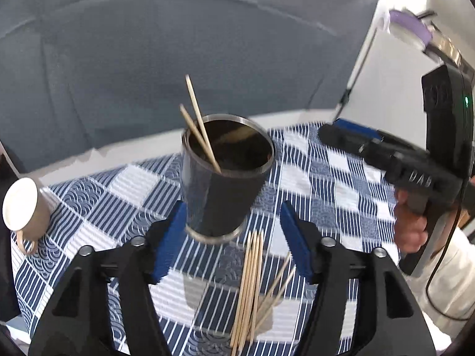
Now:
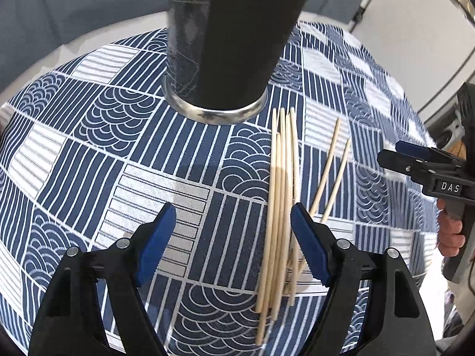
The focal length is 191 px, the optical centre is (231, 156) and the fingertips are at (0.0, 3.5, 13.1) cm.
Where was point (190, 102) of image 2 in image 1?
[197, 231]
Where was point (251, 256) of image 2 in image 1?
[228, 319]
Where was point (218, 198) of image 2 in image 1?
[211, 289]
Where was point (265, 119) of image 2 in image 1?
[243, 239]
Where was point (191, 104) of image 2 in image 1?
[198, 232]
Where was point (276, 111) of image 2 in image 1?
[251, 233]
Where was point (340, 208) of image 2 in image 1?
[290, 291]
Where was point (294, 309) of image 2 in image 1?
[254, 348]
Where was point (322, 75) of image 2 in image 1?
[294, 191]
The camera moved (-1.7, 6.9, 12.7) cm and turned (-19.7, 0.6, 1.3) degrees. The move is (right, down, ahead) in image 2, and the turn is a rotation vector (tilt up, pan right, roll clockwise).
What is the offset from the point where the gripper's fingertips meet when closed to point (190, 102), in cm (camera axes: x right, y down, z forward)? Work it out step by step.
Match in image 1: (197, 231)
Lens distortion: too large to triangulate
Depth by eye ≈ 16.4 cm
Right of the camera ≈ -3.6 cm
Down from the camera ≈ -4.8 cm
From the fingertips = (right, down, depth) - fingertips = (-3.6, -4.8, 16.4) - (0.0, 3.5, 13.1) = (-3.6, -8.3, 3.3) cm
Would the fingertips close on that exact spot? no
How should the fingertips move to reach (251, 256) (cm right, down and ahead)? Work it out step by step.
Match in image 1: (228, 319)
Lens distortion: too large to triangulate
Depth by eye ≈ 13.0 cm
Right of the camera ≈ 1.6 cm
Down from the camera ≈ 7.6 cm
From the fingertips = (right, down, depth) - fingertips = (1.6, 7.6, 13.0) - (0.0, 3.5, 13.1) = (1.6, 4.1, -0.1) cm
Would the fingertips close on that exact spot? no
